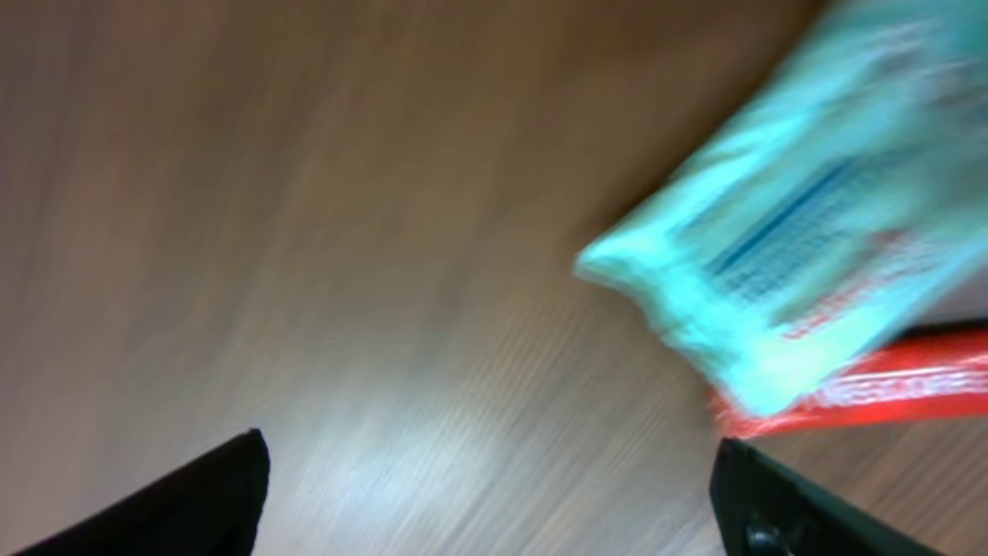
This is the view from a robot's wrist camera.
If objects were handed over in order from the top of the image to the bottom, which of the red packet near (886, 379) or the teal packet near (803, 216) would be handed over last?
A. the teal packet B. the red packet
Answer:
B.
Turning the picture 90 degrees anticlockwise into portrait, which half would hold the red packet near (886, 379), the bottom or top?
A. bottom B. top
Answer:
B.
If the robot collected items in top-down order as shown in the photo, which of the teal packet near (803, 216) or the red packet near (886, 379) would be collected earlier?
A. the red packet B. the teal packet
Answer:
B.
